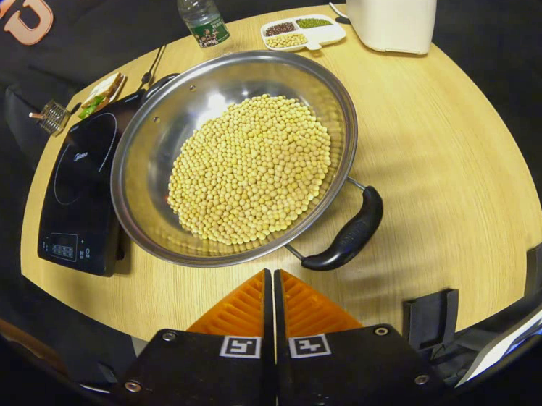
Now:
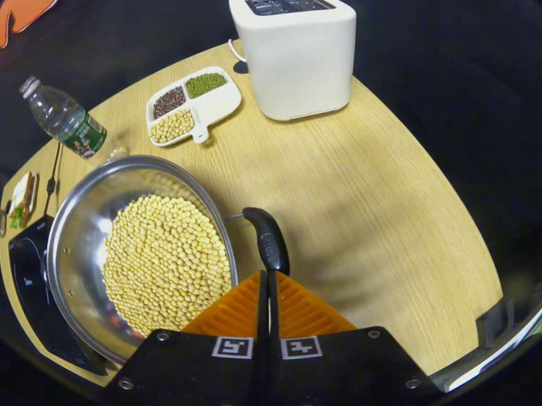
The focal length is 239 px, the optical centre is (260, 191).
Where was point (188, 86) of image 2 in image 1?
[298, 22]
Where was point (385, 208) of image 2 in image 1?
[452, 116]
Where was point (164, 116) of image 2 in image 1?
[278, 35]
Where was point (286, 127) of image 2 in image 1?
[381, 57]
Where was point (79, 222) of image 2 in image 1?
[191, 92]
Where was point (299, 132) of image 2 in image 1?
[391, 61]
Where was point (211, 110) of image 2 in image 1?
[321, 36]
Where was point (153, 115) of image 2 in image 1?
[267, 34]
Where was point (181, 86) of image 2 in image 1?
[291, 22]
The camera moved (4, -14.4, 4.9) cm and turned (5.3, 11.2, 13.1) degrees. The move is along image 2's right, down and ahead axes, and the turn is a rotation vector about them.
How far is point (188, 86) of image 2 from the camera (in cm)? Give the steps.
Match in image 1: (298, 22)
Lens distortion: too large to triangulate
Estimated depth ≈ 33.0 cm
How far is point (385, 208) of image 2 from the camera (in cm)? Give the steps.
Match in image 1: (452, 116)
Lens distortion: too large to triangulate
Estimated depth ≈ 20.6 cm
